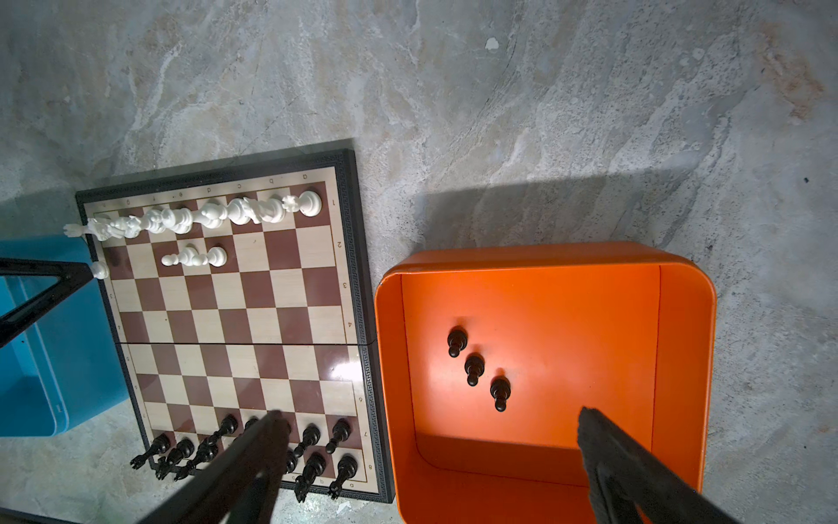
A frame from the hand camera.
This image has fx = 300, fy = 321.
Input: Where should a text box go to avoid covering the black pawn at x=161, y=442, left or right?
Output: right
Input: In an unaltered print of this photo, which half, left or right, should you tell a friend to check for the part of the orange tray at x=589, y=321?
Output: right
